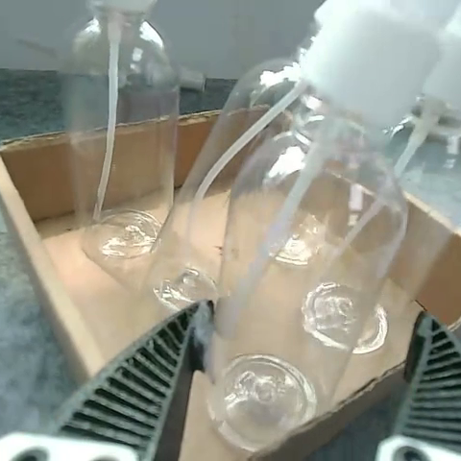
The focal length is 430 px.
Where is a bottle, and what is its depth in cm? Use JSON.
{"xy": [120, 74], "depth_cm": 14.5}
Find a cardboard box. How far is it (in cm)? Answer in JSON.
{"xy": [95, 316], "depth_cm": 16.8}
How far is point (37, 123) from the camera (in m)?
0.277
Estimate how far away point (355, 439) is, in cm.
14.7
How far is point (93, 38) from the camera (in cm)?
14.1
